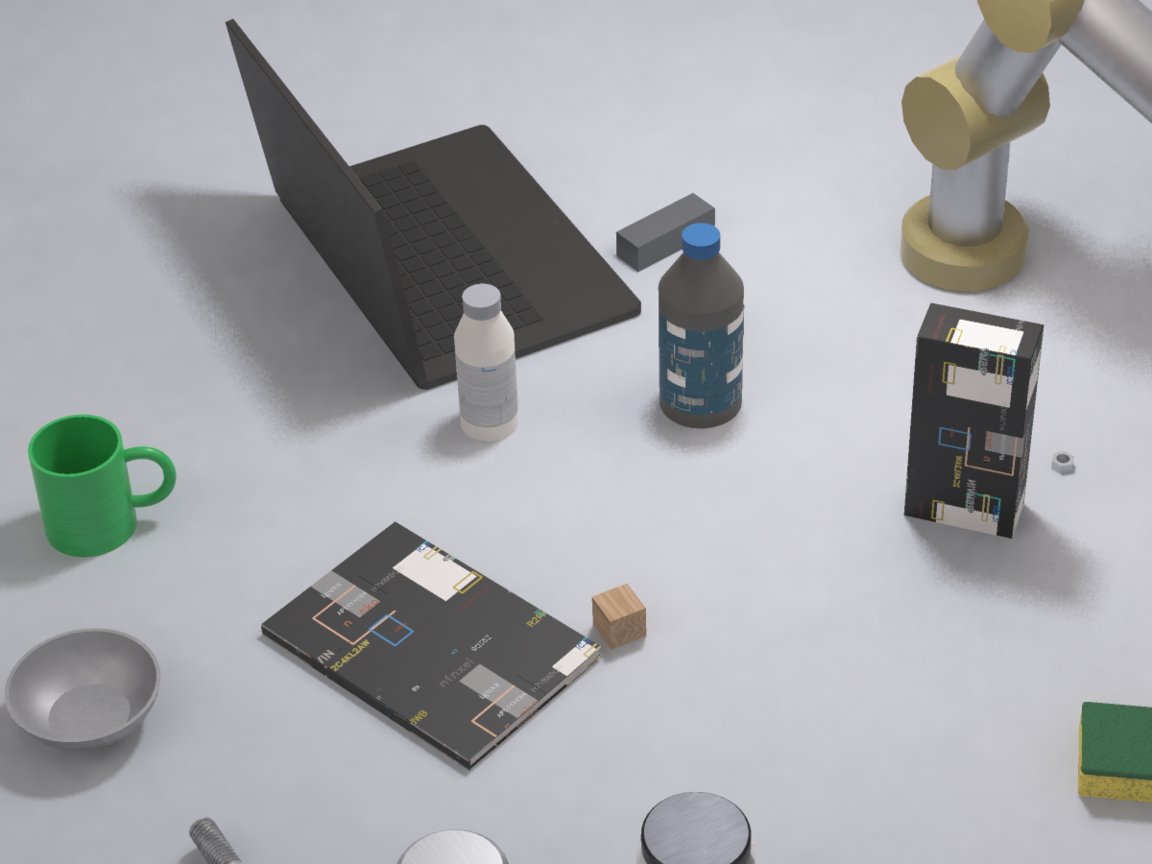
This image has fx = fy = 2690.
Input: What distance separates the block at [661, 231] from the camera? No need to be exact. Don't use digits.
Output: Two hundred thirty-five centimetres
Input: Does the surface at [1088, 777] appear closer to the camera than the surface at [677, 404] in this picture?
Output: Yep
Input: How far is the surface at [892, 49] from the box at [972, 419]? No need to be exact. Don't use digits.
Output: Sixty-eight centimetres
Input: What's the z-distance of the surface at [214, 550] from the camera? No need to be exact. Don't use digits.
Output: Two hundred ten centimetres
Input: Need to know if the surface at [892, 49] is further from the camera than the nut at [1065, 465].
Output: Yep
